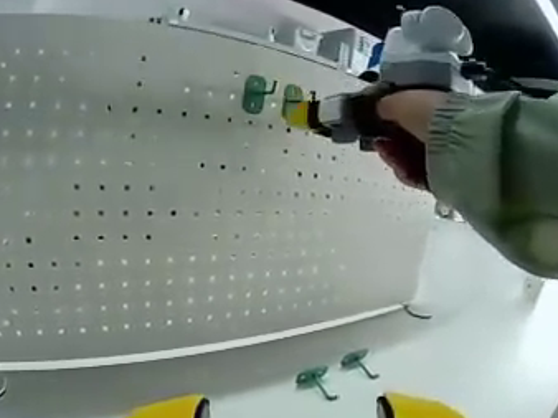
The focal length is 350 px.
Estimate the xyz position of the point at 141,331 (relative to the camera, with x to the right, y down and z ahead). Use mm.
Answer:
(-159, 136, 360)

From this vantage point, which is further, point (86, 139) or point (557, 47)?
point (557, 47)

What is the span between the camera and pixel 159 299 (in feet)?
1.198

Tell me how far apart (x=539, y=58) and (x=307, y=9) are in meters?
2.948

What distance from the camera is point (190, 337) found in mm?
396

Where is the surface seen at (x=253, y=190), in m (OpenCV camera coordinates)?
(-0.029, -0.021, 0.400)

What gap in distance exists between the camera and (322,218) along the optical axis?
0.465m

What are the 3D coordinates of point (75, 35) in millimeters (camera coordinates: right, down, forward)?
(-192, -167, 260)

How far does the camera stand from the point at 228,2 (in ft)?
8.854

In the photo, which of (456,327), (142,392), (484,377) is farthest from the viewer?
(456,327)

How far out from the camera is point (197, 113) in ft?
1.133

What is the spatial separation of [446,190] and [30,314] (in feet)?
1.297

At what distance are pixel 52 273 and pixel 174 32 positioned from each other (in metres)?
0.270

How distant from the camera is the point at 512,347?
1.559 ft

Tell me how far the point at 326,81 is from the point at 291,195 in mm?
151

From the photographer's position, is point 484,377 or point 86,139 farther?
point 484,377

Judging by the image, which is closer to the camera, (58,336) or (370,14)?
(58,336)

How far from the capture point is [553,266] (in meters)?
0.167

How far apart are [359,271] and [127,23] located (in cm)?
46.1

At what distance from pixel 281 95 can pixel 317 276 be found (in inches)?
9.87

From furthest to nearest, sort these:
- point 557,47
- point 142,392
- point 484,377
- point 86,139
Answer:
point 557,47 > point 484,377 > point 142,392 > point 86,139

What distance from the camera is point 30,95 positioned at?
0.251 meters

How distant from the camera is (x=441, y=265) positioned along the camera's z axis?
3.155 feet
